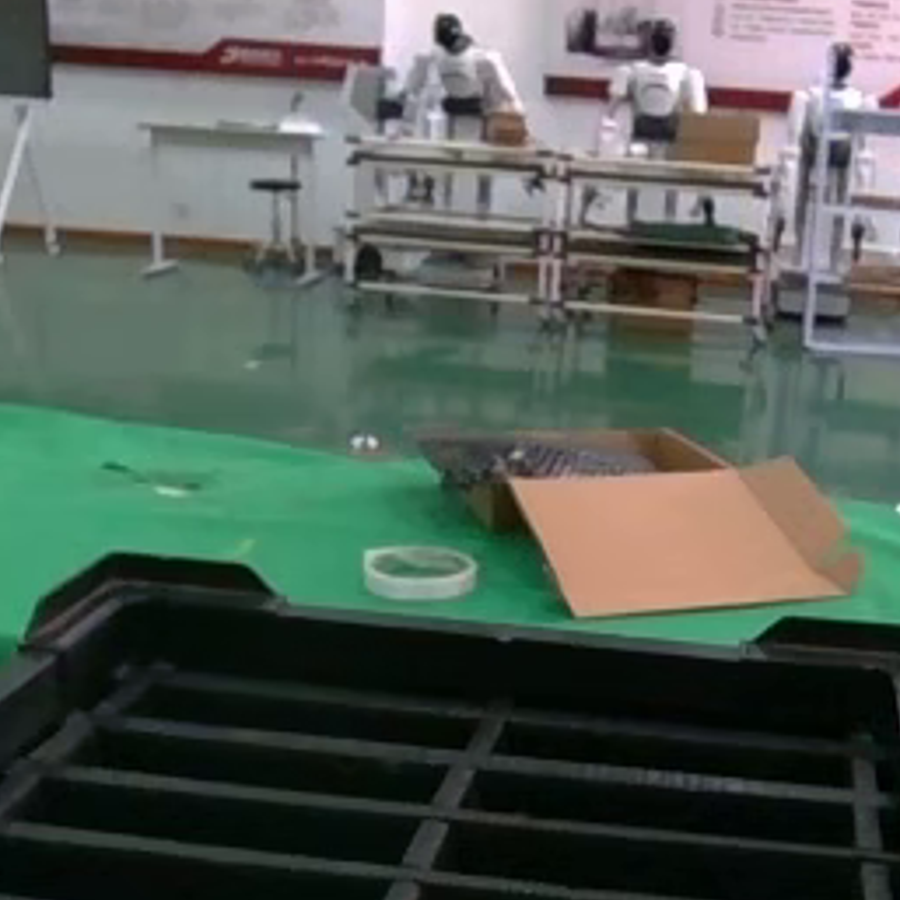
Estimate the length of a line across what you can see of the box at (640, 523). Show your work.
Physical size ≈ 27.5 cm
Edge pixels: (485, 523), (842, 523)
Apparent size = 842 − 485 = 357 px
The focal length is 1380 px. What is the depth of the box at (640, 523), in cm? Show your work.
Distance from the camera = focal length × physical size ÷ apparent size = 1380 × 27.5 ÷ 357 = 106.3 cm
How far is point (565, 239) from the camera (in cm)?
590.9
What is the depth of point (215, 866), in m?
0.410
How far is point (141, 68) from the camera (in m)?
6.467
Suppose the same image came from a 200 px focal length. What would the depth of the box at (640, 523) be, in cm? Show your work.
Distance from the camera = focal length × physical size ÷ apparent size = 200 × 27.5 ÷ 357 = 15.4 cm
